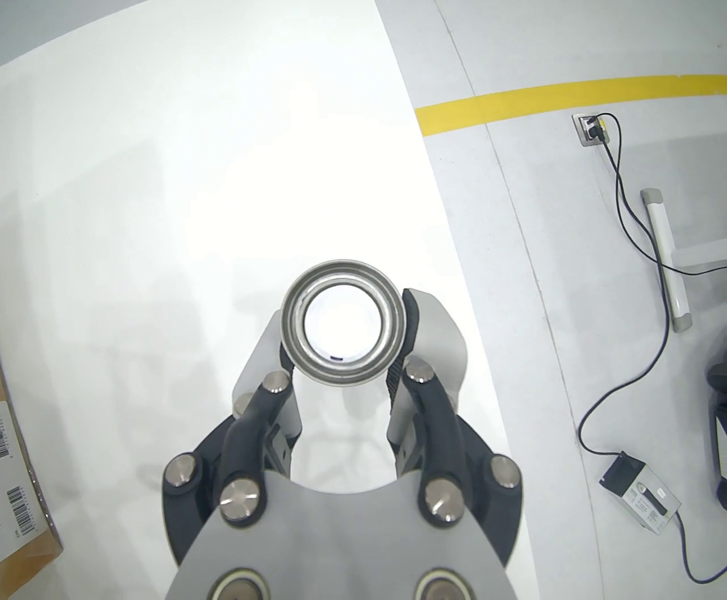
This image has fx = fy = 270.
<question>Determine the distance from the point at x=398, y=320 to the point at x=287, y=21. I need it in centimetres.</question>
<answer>About 25.0 cm.</answer>
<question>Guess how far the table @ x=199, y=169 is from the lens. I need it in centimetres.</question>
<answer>Estimated at 18.5 cm.</answer>
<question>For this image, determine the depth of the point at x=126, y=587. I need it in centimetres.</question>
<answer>Approximately 17.5 cm.</answer>
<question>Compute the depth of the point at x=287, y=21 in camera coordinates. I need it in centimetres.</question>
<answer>Somewhere near 19.1 cm.</answer>
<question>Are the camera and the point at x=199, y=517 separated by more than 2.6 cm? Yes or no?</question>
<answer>yes</answer>
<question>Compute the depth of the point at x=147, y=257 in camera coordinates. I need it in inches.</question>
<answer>The point at x=147, y=257 sits about 7.2 in away.</answer>
